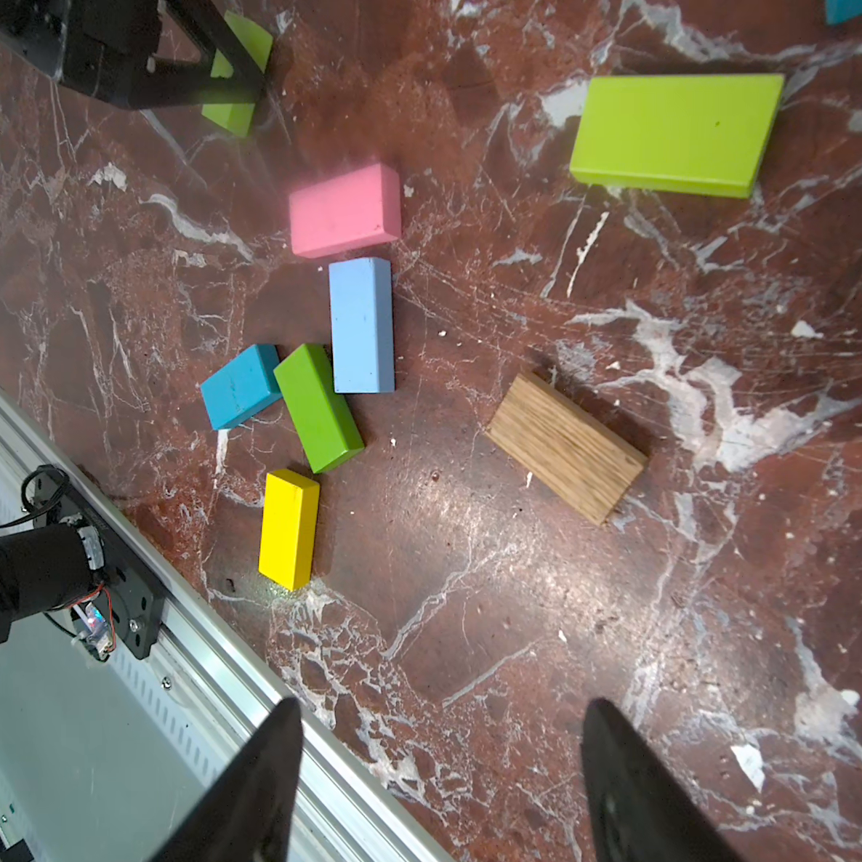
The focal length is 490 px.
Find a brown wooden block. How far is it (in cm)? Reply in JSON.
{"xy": [580, 458], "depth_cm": 19.2}
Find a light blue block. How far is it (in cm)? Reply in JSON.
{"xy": [362, 280], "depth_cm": 23.7}
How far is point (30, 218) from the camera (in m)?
0.433
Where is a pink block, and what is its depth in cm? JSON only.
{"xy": [342, 210], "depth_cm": 23.7}
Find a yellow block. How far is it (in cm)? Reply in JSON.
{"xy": [289, 495], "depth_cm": 27.9}
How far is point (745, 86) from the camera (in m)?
0.153
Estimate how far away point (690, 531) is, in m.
0.188
